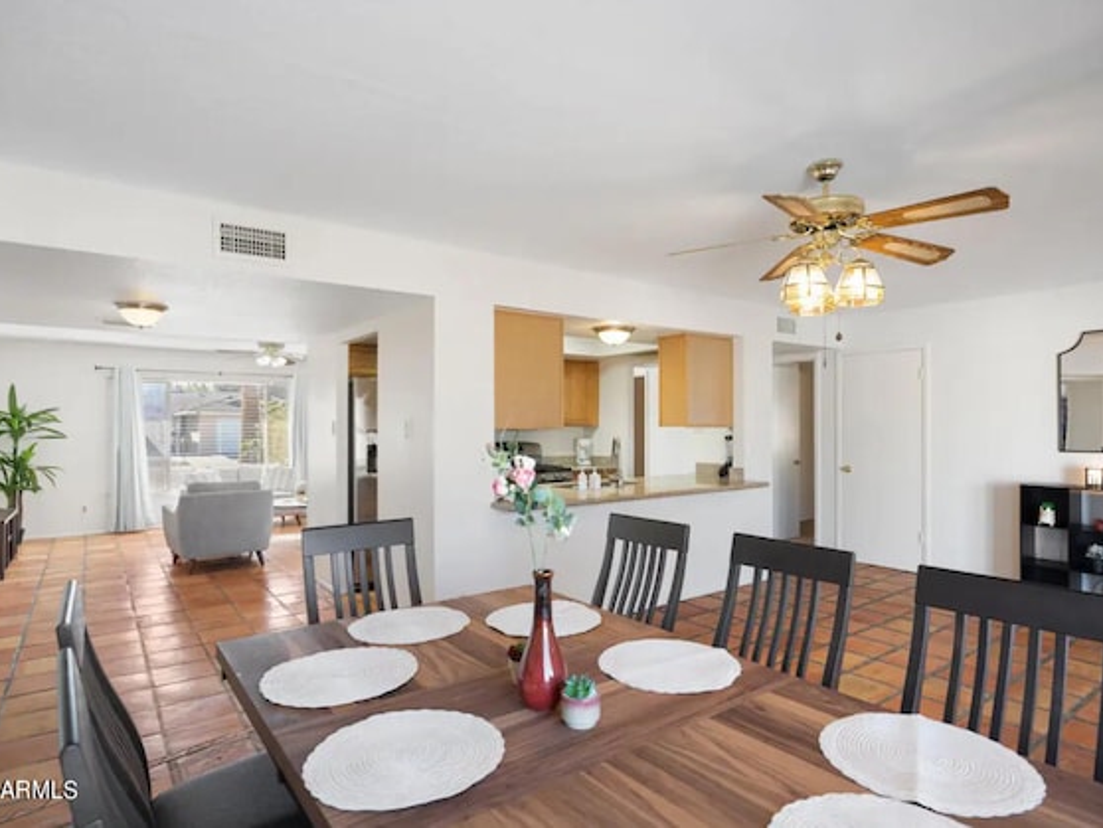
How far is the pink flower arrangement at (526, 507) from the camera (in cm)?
147.0
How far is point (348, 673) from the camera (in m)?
1.560
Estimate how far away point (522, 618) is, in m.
2.002
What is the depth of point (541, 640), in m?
1.405
